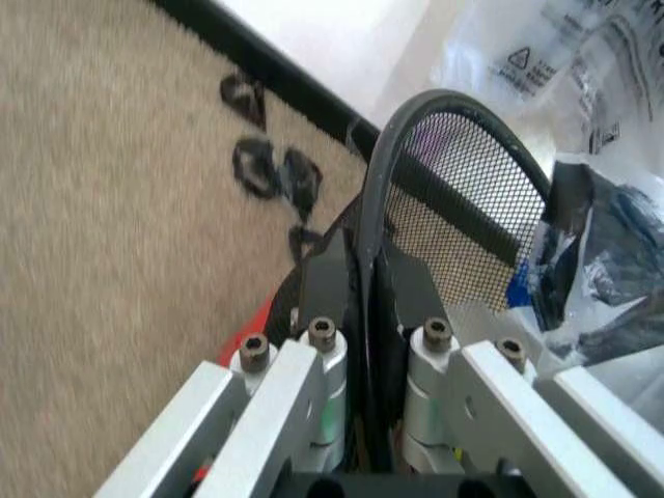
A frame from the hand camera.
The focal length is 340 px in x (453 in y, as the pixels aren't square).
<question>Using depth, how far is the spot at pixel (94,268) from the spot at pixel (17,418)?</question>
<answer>10.2 centimeters.</answer>
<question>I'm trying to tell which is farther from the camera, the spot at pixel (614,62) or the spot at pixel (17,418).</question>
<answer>The spot at pixel (614,62).</answer>
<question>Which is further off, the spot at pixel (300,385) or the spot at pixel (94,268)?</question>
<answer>The spot at pixel (94,268).</answer>
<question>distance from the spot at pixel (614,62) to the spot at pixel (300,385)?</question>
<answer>40.9 centimeters.</answer>
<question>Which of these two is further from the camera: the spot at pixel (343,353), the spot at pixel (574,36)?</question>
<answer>The spot at pixel (574,36).</answer>
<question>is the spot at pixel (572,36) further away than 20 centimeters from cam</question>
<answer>Yes.</answer>
